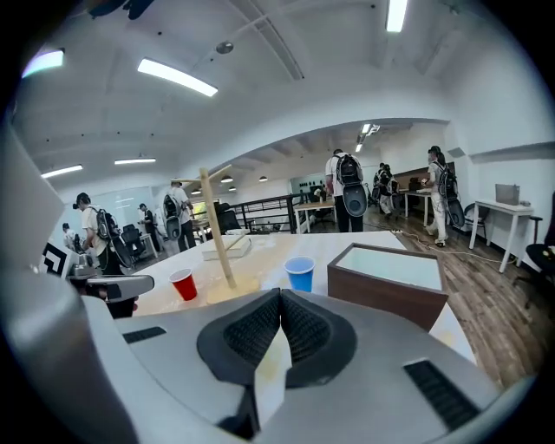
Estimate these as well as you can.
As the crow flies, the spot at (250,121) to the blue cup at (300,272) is 3.82 meters.
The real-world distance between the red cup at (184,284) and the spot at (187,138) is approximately 5.50 meters.
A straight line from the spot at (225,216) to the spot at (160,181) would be 4.20 meters long.
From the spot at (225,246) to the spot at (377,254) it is 0.63 meters.
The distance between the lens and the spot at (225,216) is 2.54 meters.
